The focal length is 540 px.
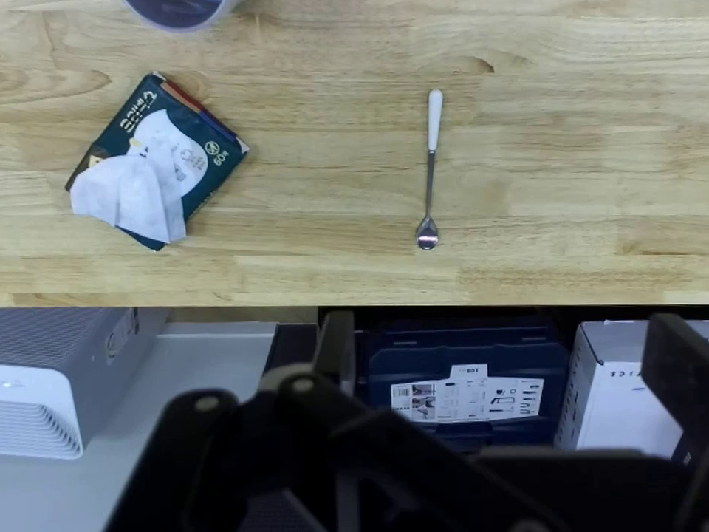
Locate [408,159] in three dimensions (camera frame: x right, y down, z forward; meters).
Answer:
(0.058, -0.112, 0.569)

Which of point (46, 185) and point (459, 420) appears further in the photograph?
point (459, 420)

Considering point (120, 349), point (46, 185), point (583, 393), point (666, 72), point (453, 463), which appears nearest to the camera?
point (453, 463)

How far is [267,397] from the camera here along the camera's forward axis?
0.119 meters

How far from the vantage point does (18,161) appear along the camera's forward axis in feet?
1.956

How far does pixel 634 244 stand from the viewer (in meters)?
0.604

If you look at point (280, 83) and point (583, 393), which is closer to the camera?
point (280, 83)

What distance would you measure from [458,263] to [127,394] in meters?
1.002

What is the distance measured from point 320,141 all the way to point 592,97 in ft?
0.913

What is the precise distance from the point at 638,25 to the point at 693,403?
48.3 cm

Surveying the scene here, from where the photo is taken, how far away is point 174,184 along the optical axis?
0.565 meters

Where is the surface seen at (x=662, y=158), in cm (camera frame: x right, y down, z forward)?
(32.8, -11.5, 55.2)

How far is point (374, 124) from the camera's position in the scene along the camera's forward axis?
21.77 inches

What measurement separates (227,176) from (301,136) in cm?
8.7

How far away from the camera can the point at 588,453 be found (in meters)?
0.094

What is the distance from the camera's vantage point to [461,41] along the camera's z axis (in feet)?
1.670

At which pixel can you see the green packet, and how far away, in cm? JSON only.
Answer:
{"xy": [180, 144], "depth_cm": 54.6}

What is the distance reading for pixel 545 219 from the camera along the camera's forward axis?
23.45 inches

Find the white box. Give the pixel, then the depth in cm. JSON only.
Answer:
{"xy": [623, 403], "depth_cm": 92.3}
